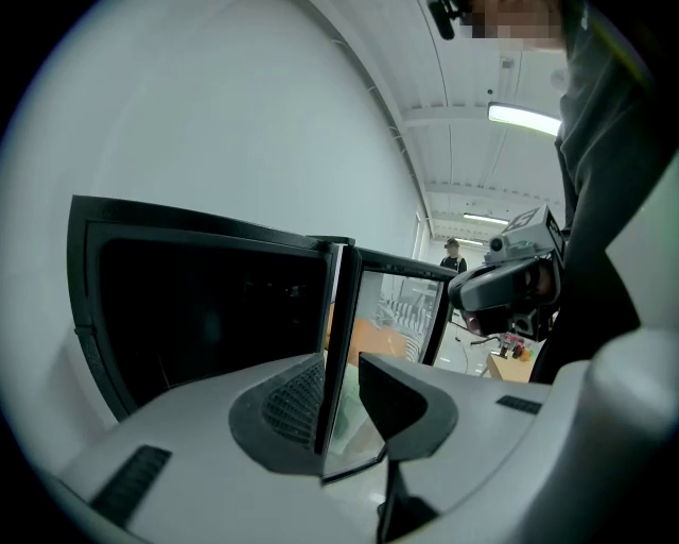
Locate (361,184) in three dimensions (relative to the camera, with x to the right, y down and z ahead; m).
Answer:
(0.172, -0.773, 1.290)

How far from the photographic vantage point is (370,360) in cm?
9.6

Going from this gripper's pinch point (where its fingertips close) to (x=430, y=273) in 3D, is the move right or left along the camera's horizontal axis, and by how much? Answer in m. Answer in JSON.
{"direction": "right", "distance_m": 0.218}

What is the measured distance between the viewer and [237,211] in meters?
0.59

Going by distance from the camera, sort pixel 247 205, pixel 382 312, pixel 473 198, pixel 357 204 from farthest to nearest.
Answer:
1. pixel 473 198
2. pixel 357 204
3. pixel 247 205
4. pixel 382 312

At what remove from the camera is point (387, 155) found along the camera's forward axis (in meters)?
1.59

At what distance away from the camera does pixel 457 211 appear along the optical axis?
10.866 ft

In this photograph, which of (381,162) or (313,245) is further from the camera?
(381,162)

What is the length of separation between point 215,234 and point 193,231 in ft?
0.08

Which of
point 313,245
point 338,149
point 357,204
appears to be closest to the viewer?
point 313,245

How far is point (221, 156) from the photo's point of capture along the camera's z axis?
1.532 feet

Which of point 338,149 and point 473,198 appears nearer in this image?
point 338,149

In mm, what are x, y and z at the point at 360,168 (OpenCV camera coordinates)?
(160, -897, 1229)

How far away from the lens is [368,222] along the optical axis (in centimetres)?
150.2

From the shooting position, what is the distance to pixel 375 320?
0.37m

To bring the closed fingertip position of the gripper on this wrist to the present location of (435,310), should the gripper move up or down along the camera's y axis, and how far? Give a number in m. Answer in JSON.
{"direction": "down", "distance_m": 0.062}

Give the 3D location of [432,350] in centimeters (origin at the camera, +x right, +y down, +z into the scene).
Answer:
(28.7, 24.4, 44.0)

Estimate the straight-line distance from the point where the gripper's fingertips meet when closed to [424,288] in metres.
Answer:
0.38

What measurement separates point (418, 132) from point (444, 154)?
568mm

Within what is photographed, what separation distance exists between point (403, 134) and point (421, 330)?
2.25m

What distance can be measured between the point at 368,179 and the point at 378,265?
137.0 centimetres

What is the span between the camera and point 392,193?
1840mm

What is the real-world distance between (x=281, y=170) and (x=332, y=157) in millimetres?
441

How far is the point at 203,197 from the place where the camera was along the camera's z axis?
45.8 centimetres

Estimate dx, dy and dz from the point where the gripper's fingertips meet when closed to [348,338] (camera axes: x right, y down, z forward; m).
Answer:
(0.005, 0.072, 0.184)

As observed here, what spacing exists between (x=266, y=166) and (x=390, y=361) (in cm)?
86.9
